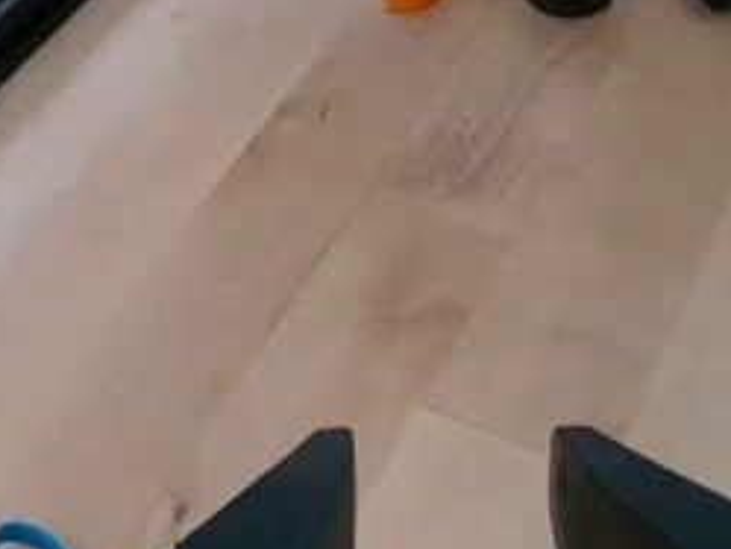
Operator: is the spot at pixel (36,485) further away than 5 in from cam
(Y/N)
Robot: Y
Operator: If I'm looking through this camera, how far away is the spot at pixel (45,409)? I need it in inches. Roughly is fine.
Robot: About 10 in
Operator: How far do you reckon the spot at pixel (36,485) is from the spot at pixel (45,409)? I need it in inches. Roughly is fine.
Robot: About 1 in
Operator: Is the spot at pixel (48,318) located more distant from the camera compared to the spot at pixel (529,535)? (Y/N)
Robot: Y
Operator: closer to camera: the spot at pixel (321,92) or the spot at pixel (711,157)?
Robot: The spot at pixel (711,157)
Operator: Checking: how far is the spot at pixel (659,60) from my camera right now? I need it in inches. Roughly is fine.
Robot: About 11 in
